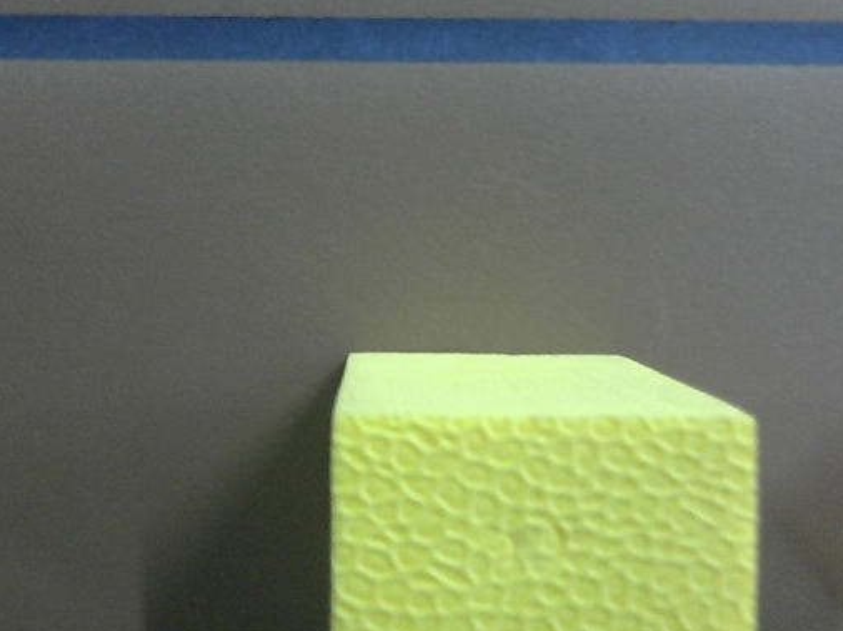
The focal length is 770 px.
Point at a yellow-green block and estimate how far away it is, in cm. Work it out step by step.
Pixel: (523, 496)
Endpoints: (332, 496), (755, 496)
Span in the image = 755 - 332 = 423 px
True span: about 6.0 cm
Distance = focal length * true span / span in the image = 770 * 6.0 / 423 = 10.9 cm
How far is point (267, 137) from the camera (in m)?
0.170
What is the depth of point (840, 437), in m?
0.172
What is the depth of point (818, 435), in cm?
17.2
